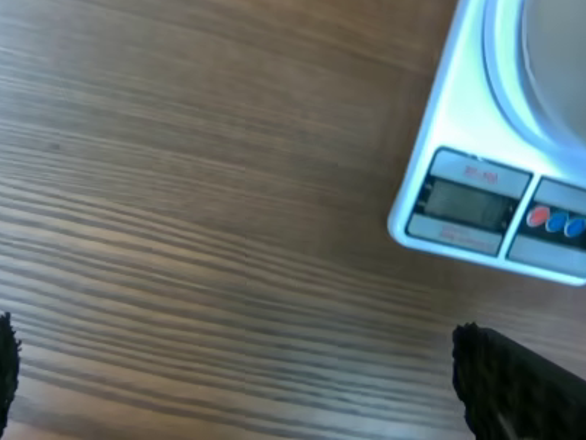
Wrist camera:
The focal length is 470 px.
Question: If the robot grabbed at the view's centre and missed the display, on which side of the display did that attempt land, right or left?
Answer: left

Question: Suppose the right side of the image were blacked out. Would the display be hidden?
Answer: yes

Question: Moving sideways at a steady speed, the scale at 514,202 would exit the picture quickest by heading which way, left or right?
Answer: right

